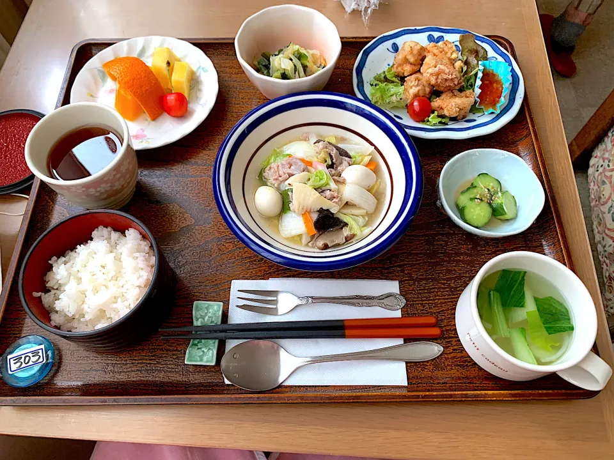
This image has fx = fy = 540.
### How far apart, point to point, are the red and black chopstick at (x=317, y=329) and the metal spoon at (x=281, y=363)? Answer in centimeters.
3.9 cm

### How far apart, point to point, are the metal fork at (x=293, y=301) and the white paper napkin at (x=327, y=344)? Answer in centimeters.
4.6 cm

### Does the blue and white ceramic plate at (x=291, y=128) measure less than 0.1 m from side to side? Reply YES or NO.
NO

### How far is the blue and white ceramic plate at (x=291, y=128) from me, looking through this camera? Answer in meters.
0.517 m

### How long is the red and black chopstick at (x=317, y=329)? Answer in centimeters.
22.5 cm

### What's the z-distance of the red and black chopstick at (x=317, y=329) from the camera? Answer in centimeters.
43.3 cm

